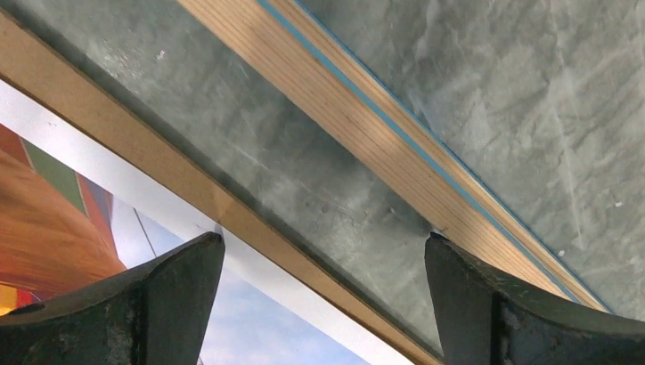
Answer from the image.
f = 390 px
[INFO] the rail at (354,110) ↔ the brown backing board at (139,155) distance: 7.8 centimeters
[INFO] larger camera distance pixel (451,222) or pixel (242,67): Pixel (451,222)
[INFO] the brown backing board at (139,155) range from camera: 13.9 centimeters
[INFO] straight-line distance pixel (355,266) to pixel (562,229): 8.7 centimeters
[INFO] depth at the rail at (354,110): 13.2 centimeters
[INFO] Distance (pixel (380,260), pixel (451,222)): 3.4 centimeters
